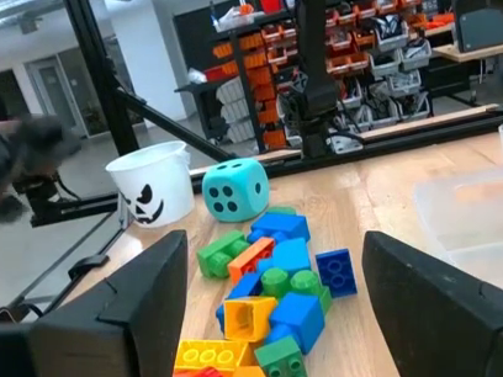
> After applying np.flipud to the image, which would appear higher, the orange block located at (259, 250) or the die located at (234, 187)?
The orange block
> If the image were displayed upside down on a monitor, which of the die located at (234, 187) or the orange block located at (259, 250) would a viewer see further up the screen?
The orange block
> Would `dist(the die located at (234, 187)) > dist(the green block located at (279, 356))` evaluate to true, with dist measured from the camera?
Yes
